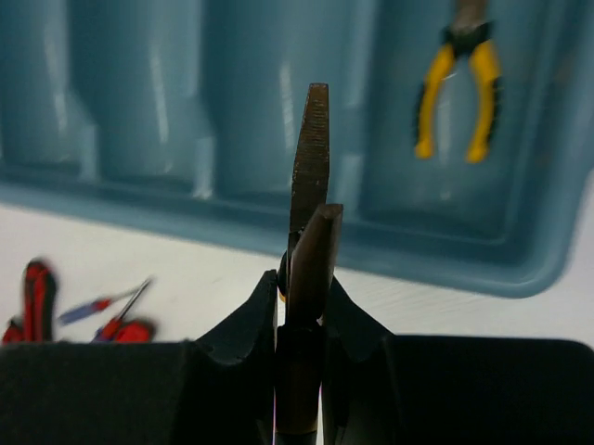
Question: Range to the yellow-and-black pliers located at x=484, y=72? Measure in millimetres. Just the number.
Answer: 265

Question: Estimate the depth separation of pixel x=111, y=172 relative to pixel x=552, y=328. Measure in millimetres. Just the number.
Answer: 62

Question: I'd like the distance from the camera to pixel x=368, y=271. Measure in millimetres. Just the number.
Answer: 241

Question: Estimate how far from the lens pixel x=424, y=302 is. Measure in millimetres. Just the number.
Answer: 323

